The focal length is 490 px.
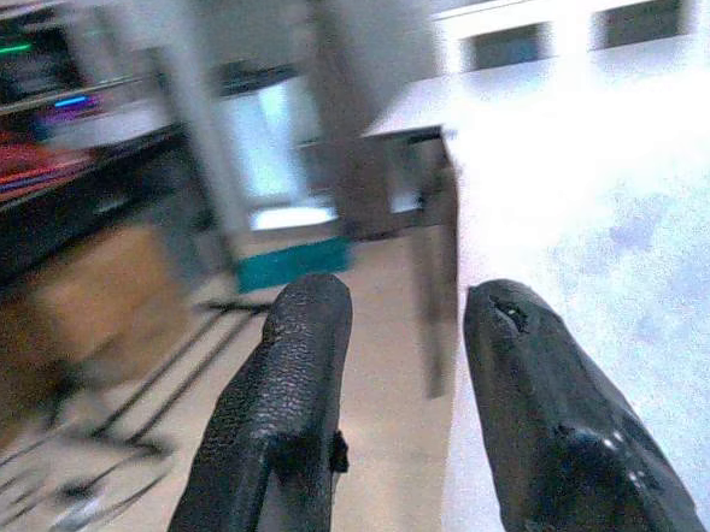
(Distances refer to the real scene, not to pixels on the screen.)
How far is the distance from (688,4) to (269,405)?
1339mm

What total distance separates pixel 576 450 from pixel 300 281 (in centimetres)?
5.1

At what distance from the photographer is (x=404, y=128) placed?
0.853 m

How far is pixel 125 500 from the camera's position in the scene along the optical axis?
0.971m

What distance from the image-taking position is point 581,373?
0.067 metres

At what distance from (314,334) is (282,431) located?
17mm

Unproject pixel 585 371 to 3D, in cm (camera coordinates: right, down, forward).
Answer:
(3.2, 1.5, 6.7)

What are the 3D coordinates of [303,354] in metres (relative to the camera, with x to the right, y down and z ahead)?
(-0.007, 0.012, 0.068)

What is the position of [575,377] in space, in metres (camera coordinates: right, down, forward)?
(0.030, 0.015, 0.066)

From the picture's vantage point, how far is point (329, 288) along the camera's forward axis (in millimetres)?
83

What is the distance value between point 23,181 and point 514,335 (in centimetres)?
112.1

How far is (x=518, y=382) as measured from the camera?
0.070m

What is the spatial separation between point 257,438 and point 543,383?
0.126 feet

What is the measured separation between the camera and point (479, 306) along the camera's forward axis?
0.276ft

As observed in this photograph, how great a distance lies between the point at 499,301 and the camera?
0.080 meters

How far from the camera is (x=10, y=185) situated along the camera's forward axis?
0.954m

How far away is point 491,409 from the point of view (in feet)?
0.260
